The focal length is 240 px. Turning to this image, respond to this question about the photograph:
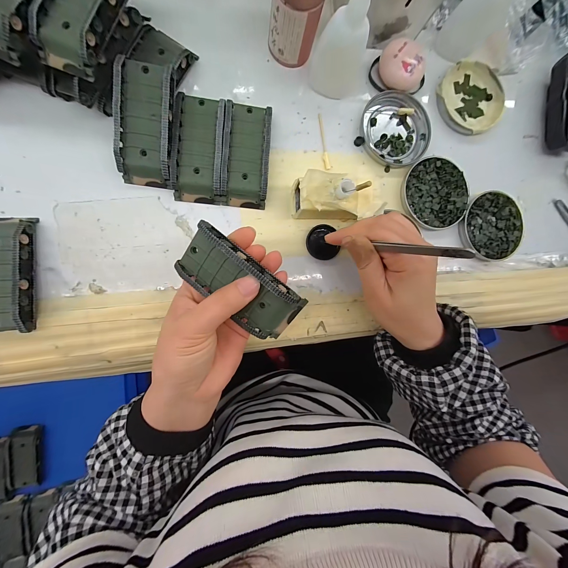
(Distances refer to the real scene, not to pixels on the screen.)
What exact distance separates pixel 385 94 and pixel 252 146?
6.27 inches

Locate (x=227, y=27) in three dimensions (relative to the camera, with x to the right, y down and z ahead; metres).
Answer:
(-0.056, -0.257, 0.243)

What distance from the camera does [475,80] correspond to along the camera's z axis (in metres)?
0.287

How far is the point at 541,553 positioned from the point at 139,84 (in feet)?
1.481

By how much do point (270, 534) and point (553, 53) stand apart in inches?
22.34

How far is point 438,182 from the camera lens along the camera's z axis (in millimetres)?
272

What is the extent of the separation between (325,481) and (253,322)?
0.129 metres

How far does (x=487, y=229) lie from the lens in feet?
0.933

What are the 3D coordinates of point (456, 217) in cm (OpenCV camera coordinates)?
(19.2, -7.4, 27.0)

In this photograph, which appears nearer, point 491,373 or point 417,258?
point 417,258

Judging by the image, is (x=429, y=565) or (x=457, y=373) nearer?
(x=429, y=565)

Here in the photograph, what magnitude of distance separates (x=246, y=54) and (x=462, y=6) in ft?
0.739

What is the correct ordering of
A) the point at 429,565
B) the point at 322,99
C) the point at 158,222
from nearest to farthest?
the point at 429,565, the point at 158,222, the point at 322,99

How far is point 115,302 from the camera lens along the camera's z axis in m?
0.223

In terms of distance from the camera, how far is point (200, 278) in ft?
0.609

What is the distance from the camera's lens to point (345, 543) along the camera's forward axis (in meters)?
0.150

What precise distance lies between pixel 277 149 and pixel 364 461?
29.5 centimetres

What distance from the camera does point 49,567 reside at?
0.578ft

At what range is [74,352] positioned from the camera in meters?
0.215

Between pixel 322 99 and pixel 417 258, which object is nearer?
pixel 417 258

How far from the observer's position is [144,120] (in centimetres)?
21.0

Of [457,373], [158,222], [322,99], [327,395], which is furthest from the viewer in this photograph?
[327,395]

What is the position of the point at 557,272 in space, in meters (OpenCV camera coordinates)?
(0.339, -0.014, 0.300)
